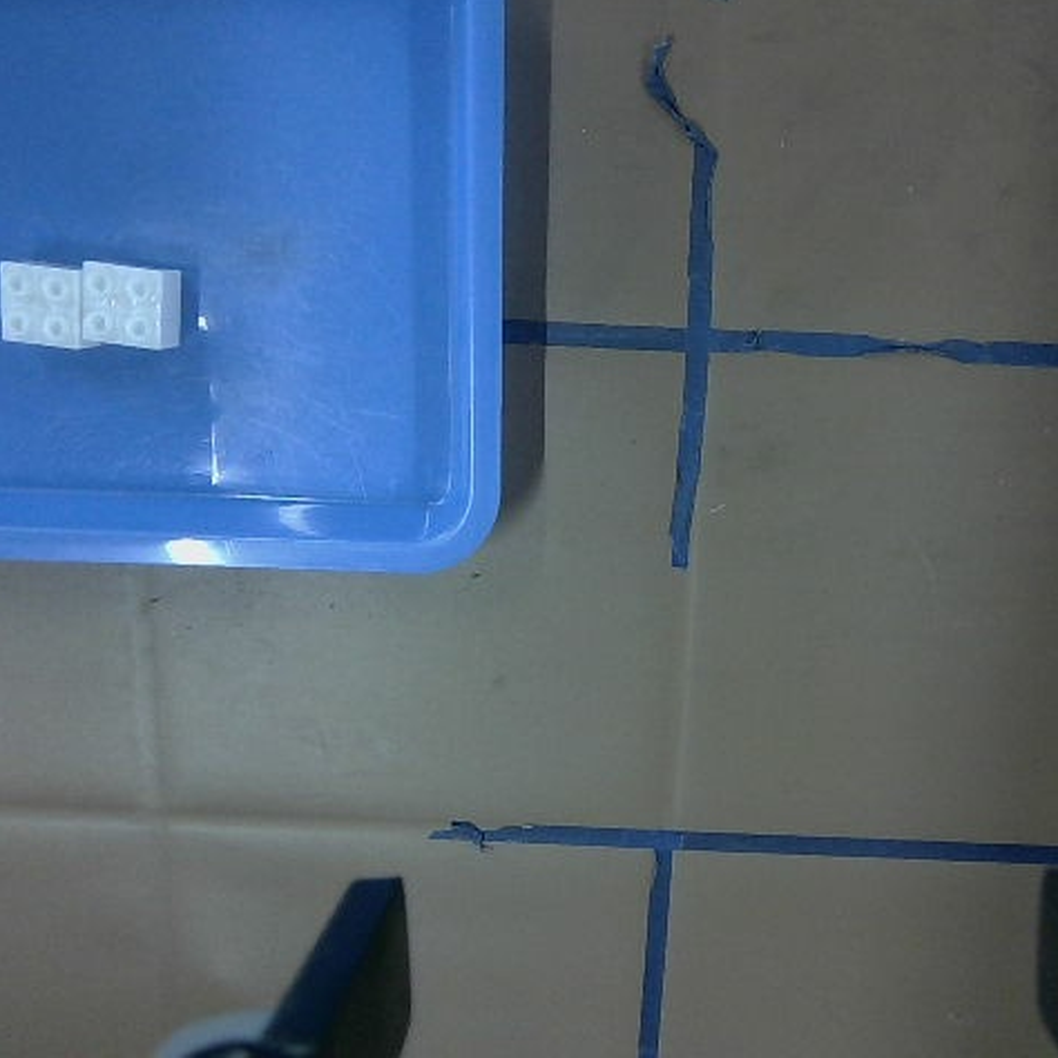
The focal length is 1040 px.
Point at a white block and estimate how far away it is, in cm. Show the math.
Pixel: (128, 304)
Opposite edges: (126, 344), (134, 269)
Size in pixels = sqrt((134 - 126)^2 + (344 - 269)^2) = 75 px
Real size: about 3.0 cm
Distance from the camera = focal length * real size / size in pixels = 1040 * 3.0 / 75 = 41.6 cm
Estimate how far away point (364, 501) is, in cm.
45.7
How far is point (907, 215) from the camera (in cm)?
42.9
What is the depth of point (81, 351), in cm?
44.2
